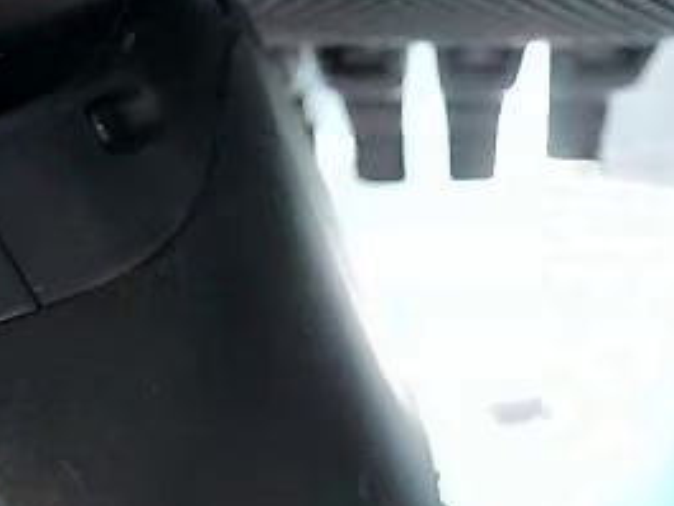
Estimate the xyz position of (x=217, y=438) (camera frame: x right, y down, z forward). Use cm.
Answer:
(-1.0, 1.5, 6.3)

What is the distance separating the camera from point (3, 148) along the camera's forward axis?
54 mm

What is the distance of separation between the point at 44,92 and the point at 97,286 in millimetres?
15

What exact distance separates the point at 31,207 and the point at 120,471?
0.023 m

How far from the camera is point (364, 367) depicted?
0.225ft

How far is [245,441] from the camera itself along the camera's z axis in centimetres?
6.3

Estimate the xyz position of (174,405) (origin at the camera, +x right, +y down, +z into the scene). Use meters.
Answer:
(-0.013, 0.012, 0.061)

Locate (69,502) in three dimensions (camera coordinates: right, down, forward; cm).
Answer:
(-2.2, 2.1, 6.4)

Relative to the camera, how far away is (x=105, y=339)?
6.0 centimetres

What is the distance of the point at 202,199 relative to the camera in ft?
0.198

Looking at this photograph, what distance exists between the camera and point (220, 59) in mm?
62

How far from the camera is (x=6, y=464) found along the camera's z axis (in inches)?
2.50

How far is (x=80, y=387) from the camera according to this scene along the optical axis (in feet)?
0.199

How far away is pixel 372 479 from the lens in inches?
2.69
